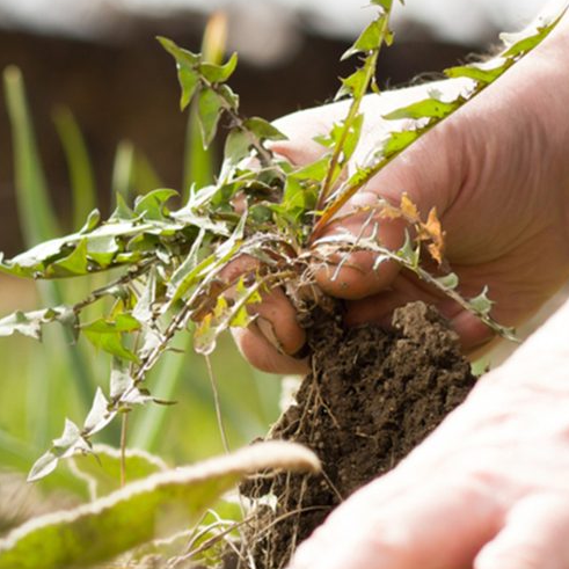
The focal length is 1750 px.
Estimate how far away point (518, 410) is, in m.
0.407
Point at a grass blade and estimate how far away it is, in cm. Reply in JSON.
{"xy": [75, 166], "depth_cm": 89.1}
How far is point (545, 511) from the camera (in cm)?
37.8
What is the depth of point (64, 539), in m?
0.408
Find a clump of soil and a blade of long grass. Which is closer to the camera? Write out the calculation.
Clump of soil: pixel (357, 417), depth ≈ 49.8 cm
Blade of long grass: pixel (35, 233), depth ≈ 82.9 cm
Comparison: 49.8 < 82.9
Answer: clump of soil
